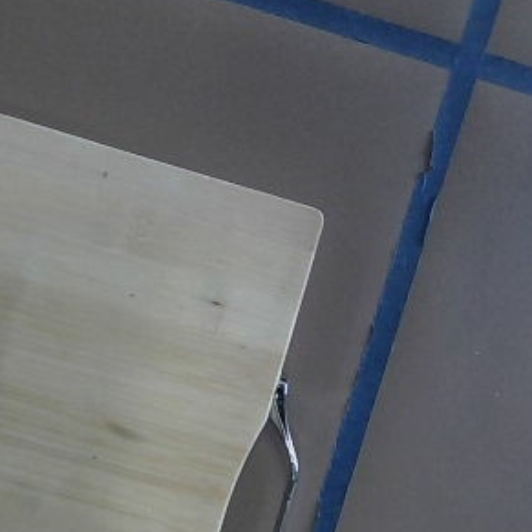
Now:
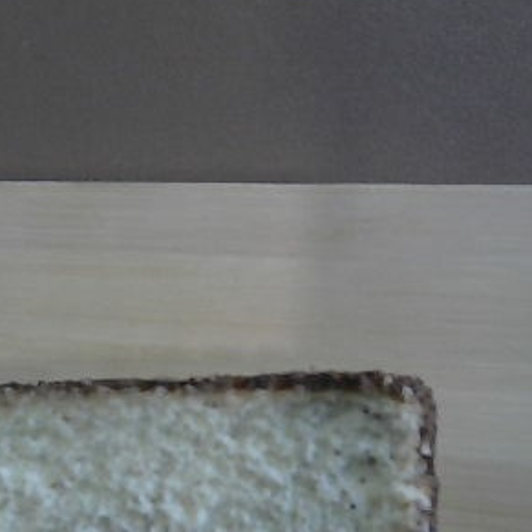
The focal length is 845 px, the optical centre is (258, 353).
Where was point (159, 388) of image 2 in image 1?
out of view
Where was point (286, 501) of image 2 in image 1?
out of view
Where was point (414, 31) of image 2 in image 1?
[15, 14]
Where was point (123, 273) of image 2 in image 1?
out of view
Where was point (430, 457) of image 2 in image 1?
out of view
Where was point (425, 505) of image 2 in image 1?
out of view
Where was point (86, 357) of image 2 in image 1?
out of view
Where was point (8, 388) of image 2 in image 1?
out of view
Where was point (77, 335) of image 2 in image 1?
out of view
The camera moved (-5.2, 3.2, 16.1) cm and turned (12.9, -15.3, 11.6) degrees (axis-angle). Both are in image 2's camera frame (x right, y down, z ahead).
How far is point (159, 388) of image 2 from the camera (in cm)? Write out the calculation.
Same point in image 1: out of view, so can't triangulate
Depth ≈ 17.4 cm
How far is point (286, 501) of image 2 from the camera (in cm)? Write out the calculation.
Same point in image 1: out of view, so can't triangulate
Depth ≈ 16.4 cm
